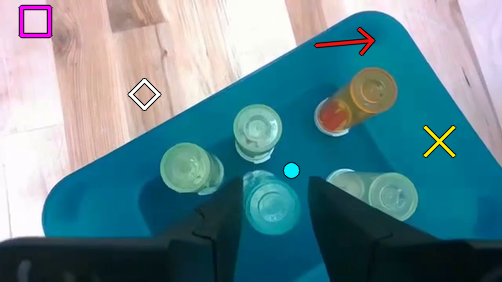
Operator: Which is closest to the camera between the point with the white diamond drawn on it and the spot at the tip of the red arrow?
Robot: spot at the tip of the red arrow
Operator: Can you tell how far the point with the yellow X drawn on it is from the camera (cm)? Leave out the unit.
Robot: 13.6
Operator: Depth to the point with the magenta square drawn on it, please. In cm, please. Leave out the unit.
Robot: 18.7
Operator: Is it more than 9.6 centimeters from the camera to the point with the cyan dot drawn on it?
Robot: yes
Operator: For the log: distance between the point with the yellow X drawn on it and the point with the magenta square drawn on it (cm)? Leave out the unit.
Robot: 28.2
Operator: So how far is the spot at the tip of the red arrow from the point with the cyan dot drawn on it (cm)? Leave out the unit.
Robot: 9.3
